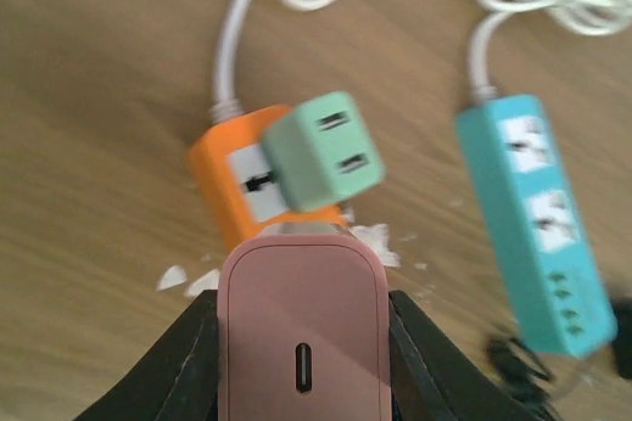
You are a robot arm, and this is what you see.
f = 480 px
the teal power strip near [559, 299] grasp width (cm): 5.8
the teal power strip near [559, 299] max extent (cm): 15.7
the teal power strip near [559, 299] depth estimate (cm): 27.9
